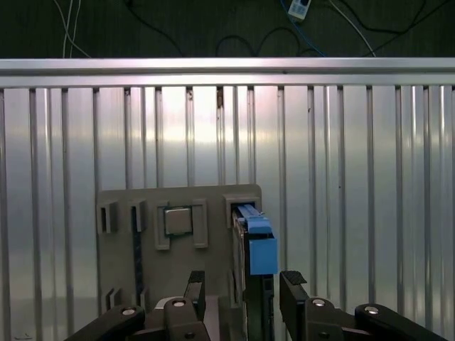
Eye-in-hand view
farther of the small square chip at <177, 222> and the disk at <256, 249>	the small square chip
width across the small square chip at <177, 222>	0.032 meters
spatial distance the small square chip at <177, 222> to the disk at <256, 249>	0.162 meters
